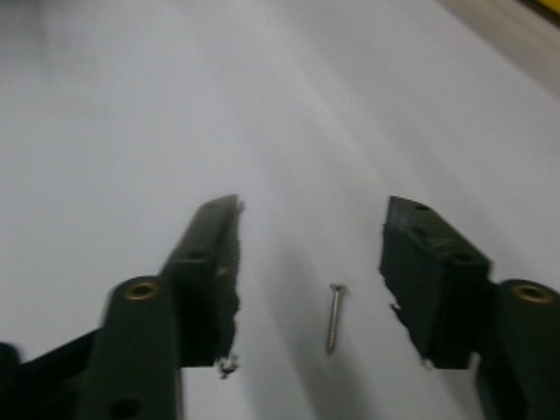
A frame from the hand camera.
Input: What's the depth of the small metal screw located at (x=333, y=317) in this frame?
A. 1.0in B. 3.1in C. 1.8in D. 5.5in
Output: D
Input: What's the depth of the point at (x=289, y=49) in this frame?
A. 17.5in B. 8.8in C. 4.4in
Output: B
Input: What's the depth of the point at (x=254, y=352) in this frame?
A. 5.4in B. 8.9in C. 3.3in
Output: A
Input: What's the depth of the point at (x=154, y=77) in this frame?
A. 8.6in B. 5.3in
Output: A
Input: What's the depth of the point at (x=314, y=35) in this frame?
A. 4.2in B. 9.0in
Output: B
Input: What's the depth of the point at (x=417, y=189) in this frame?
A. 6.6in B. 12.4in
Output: A
